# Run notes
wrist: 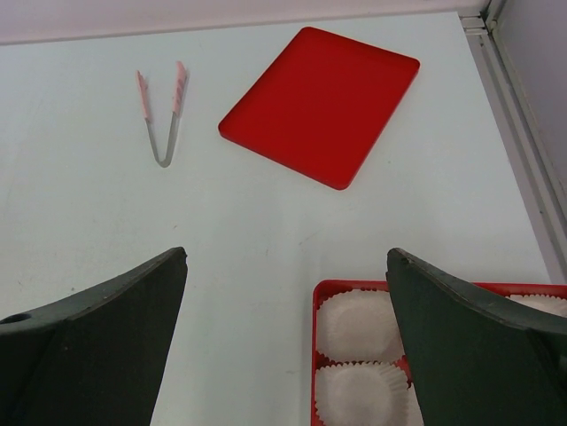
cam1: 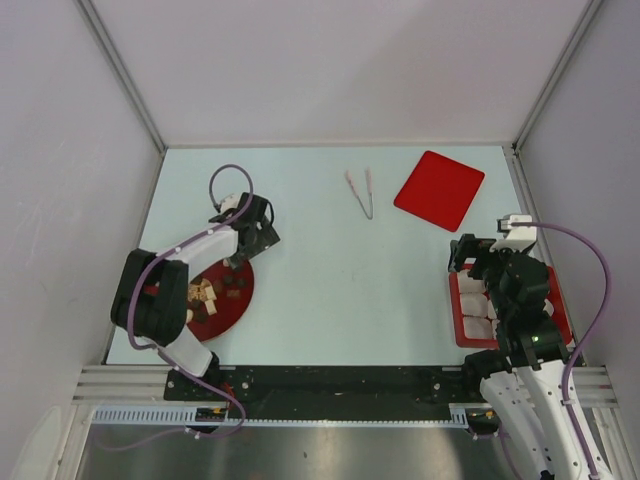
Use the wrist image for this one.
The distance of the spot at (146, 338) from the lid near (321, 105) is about 42.6 cm.
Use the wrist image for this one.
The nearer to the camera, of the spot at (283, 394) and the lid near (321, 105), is the spot at (283, 394).
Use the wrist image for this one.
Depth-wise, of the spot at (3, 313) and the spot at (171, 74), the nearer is the spot at (3, 313).
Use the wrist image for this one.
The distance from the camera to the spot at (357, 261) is 37.6 cm.
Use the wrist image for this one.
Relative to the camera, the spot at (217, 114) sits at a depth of 49.2 cm.
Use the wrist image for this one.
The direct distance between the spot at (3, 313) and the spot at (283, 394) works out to 32.7 cm.
